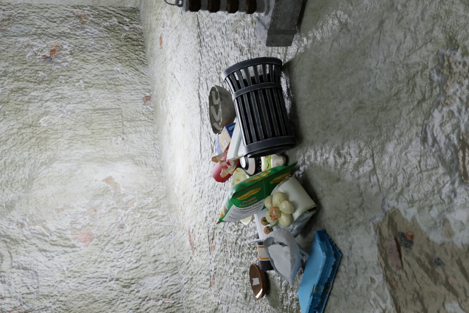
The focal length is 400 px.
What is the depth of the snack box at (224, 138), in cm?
143.8
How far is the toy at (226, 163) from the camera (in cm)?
133.7
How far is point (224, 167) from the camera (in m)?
1.407
